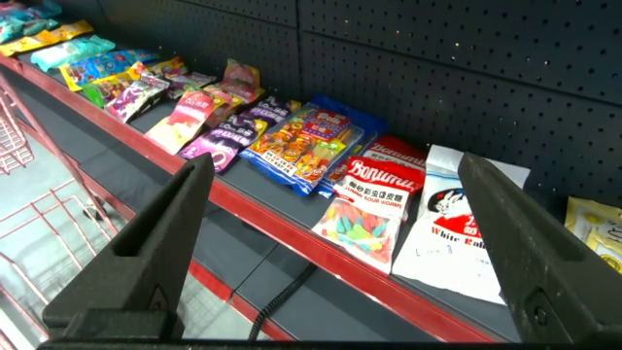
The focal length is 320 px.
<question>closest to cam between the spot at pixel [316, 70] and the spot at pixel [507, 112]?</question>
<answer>The spot at pixel [507, 112].</answer>
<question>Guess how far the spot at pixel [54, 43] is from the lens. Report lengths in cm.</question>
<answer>106.3 cm.</answer>
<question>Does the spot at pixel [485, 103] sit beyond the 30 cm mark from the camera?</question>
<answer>Yes.</answer>
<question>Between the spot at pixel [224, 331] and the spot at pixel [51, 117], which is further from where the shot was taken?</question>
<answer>The spot at pixel [51, 117].</answer>
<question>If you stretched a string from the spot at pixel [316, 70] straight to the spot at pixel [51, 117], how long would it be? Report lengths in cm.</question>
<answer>140.6 cm.</answer>
